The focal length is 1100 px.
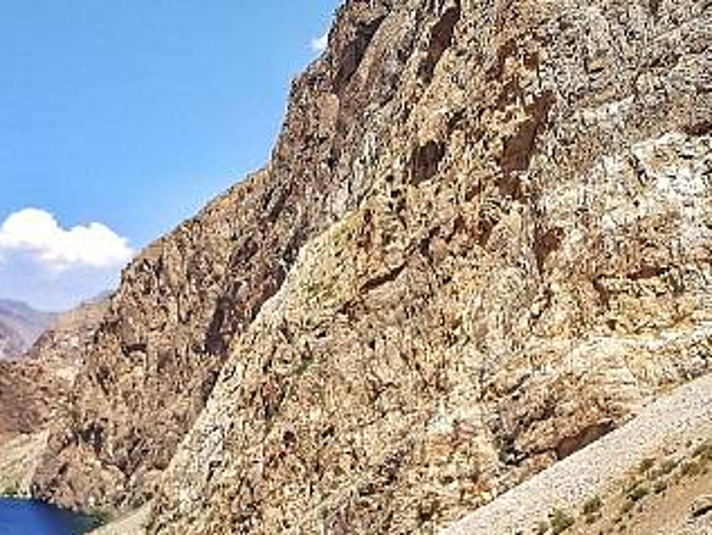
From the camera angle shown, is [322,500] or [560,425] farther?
[322,500]

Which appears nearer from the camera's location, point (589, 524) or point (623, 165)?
point (589, 524)

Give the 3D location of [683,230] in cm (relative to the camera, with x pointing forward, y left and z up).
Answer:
(2840, -815, 90)

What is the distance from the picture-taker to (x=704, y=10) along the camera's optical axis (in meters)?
30.7

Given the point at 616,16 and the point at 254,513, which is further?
the point at 254,513

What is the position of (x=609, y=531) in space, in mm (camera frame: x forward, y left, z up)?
(20375, -4599, -4830)

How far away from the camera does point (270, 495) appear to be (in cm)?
3822

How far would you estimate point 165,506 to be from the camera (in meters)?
54.9

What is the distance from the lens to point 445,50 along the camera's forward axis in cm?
4307

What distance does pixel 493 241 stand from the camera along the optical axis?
33732 mm

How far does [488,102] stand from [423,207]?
4247 mm

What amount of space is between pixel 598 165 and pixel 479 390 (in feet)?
22.8

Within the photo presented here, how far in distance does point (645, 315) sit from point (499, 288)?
5274 millimetres

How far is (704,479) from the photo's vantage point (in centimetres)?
2016

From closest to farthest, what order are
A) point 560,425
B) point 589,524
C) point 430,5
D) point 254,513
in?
point 589,524 → point 560,425 → point 254,513 → point 430,5

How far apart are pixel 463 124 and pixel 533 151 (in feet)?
12.6

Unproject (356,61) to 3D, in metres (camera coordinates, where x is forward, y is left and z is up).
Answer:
(73.46, 0.11, 13.50)

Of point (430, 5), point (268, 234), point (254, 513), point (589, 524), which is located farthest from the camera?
point (268, 234)

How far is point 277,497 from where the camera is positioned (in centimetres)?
3774

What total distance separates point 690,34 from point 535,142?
5272 mm

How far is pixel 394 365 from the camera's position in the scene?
35690mm

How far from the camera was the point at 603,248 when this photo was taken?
2923 cm

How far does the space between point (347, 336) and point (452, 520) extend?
37.3 feet
